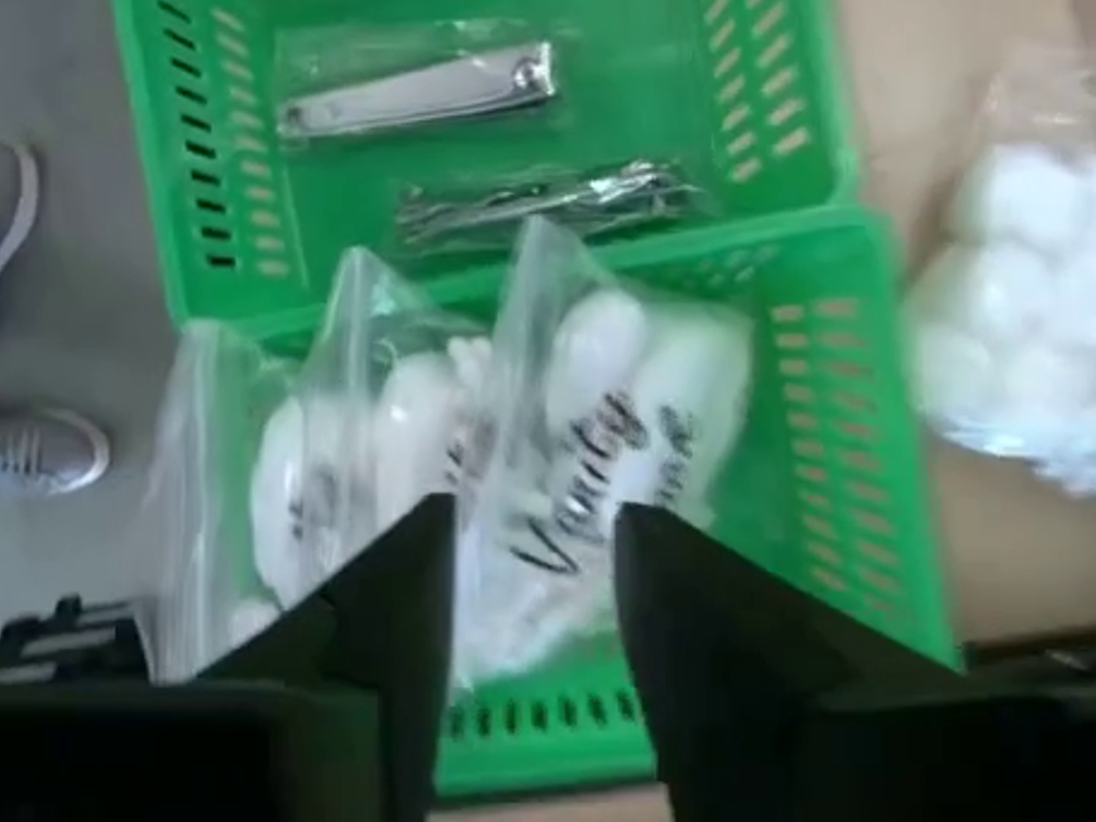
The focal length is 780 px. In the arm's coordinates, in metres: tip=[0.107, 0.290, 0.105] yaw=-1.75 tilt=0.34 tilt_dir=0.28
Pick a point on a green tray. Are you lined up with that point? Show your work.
Green tray: at (698, 56)
Where the gripper would land: (557, 462)
Gap right in the image ≈ 0.036 m
Gap up in the image ≈ 0.104 m
Image right, in the arm's axes = (cos(yaw), sin(yaw)) = (cos(-1.75), sin(-1.75)) = (-0.178, -0.984)
Image up, in the arm's axes = (-sin(yaw), cos(yaw)) = (0.984, -0.178)
Move = gap right × image right + gap up × image up = 0.036 × (-0.178, -0.984) + 0.104 × (0.984, -0.178) = (0.096, -0.054) m
New position = tip + move = (0.107, 0.290) + (0.096, -0.054) = (0.203, 0.236) m
Distance to move = √(0.096² + (-0.054)²) = 0.110 m
Lined up (within 0.02 m)? 0.110 ≥ 0.02, so no
